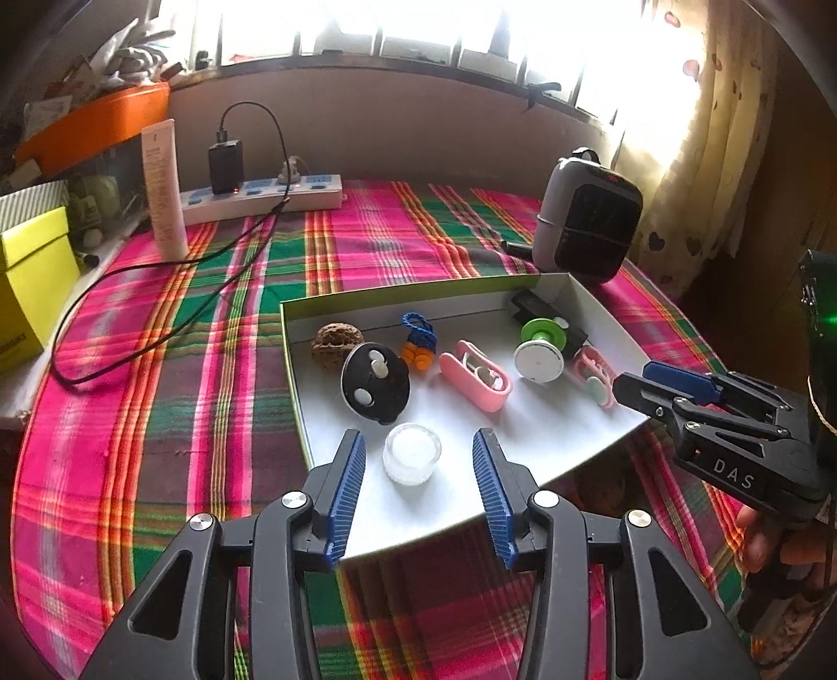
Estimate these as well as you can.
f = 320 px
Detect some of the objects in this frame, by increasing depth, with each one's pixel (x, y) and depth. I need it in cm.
- white round container: [412, 451], 15.2 cm
- black round object: [375, 384], 17.2 cm
- white shallow box: [551, 429], 18.8 cm
- green and white spool: [539, 358], 19.9 cm
- blue and orange toy: [419, 350], 20.1 cm
- gray portable speaker: [588, 219], 26.7 cm
- black power adapter: [225, 158], 28.5 cm
- white power strip: [320, 192], 33.9 cm

